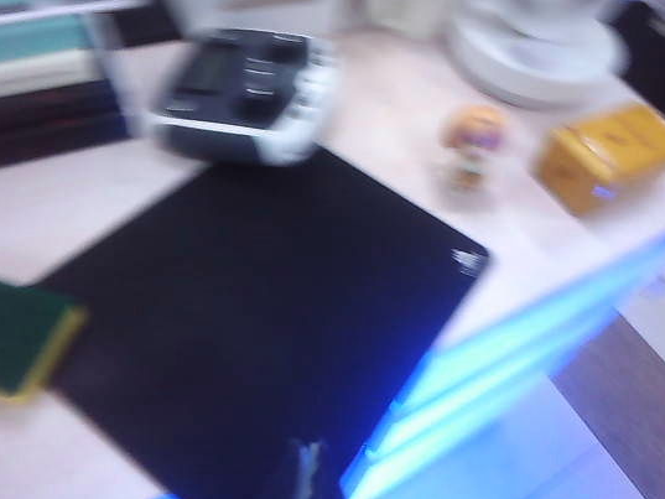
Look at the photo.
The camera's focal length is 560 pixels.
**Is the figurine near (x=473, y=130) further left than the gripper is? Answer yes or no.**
no

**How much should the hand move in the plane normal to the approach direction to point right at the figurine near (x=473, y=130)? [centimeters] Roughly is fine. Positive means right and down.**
10, 8

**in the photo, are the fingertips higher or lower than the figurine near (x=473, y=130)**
lower

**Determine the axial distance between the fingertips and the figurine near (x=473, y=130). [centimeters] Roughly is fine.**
41

